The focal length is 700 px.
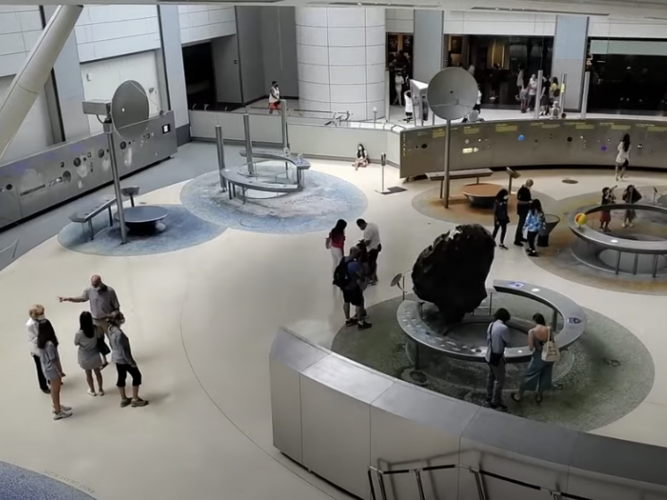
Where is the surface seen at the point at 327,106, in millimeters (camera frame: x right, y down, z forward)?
(-229, -5975, 29242)

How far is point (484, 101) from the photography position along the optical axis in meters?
31.7

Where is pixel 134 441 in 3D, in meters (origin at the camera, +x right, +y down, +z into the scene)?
(-2.64, 2.56, 9.56)

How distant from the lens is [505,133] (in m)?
21.9

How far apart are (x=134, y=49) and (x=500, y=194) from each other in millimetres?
14906

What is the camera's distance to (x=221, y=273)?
49.1 feet

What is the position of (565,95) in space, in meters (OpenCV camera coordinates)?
(9.94, -6.64, 29.60)

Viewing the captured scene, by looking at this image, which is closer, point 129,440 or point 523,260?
point 129,440

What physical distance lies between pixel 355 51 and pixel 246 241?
46.0 ft

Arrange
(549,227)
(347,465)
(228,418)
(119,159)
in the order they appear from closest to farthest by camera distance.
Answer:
(347,465), (228,418), (549,227), (119,159)

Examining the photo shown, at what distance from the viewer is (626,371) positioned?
10.6 metres

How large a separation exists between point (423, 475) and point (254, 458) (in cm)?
265

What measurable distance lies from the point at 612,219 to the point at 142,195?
13025 millimetres

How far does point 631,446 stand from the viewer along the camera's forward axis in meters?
6.38

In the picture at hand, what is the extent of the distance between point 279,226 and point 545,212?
701 cm

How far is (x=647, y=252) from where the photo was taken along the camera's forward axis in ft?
44.4

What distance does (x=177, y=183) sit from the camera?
2188 cm

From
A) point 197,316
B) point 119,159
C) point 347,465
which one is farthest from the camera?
point 119,159

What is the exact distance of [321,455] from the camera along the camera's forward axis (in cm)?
845

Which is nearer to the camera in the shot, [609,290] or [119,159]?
[609,290]

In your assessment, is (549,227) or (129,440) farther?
(549,227)

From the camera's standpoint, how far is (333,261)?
1405cm

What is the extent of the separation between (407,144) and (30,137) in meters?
10.7
